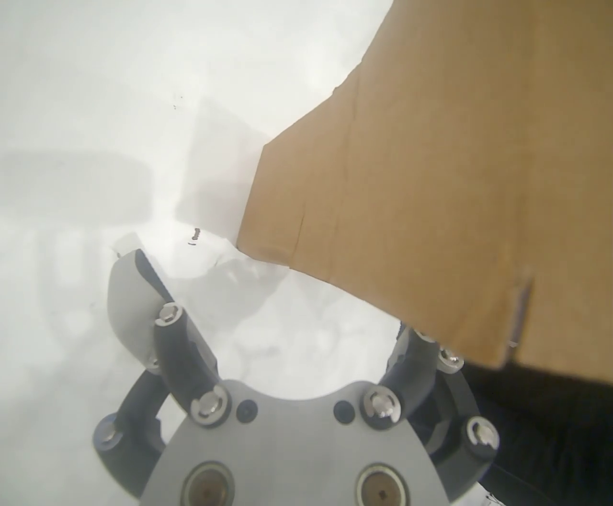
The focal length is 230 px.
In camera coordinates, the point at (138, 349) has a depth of 73 mm.
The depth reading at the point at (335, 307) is 227 mm.
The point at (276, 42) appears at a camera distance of 162 mm.
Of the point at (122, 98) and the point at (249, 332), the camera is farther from the point at (249, 332).
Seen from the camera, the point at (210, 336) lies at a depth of 164 mm.
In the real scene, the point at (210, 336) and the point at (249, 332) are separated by 30 mm, point to point.
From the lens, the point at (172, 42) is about 129 mm away.
